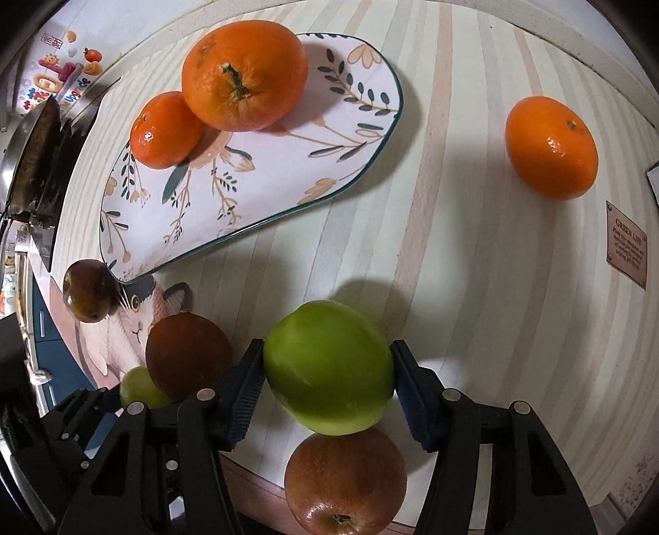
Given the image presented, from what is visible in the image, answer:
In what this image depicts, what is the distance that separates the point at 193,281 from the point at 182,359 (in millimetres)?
69

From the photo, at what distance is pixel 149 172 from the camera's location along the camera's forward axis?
0.179m

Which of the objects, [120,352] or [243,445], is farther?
[120,352]

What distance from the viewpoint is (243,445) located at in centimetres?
15.2

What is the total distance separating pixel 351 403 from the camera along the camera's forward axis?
0.286 ft

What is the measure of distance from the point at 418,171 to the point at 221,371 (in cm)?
16.1

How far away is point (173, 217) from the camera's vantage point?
166 mm

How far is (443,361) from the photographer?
12.4cm

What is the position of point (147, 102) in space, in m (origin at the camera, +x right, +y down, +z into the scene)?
(-0.242, -0.238, 0.213)

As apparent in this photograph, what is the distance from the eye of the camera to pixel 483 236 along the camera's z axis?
0.397ft

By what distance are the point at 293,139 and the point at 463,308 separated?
14.2 cm

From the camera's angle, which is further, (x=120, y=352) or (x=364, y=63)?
(x=120, y=352)

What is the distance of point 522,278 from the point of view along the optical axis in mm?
114

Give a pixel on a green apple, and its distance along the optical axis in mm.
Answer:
[328, 366], 89 mm

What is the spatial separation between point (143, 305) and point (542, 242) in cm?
30.2

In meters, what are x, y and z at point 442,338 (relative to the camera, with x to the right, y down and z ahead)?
(0.062, 0.031, 0.125)

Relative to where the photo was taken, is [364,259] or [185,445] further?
[364,259]

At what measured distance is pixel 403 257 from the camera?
132mm
